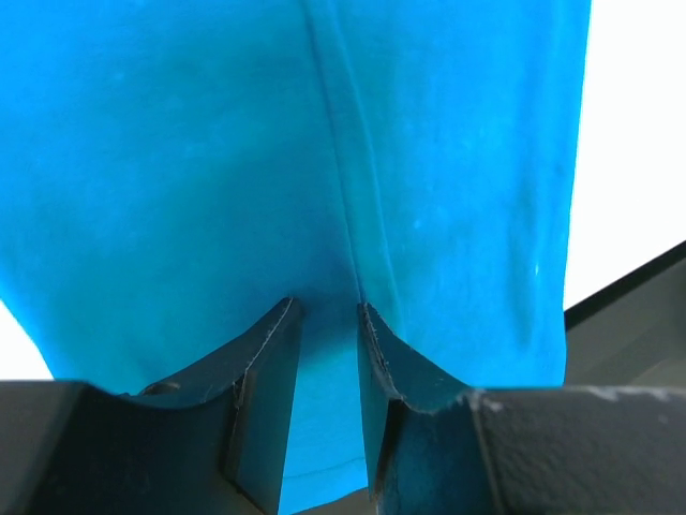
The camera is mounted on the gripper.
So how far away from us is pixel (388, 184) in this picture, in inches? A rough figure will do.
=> 6 in.
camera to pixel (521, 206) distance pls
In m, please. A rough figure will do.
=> 0.16 m.
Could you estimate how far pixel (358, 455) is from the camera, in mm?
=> 189 mm.
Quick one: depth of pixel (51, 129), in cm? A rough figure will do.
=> 11 cm.
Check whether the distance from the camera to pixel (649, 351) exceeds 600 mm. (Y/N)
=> N.
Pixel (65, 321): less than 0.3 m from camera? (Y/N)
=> Y.
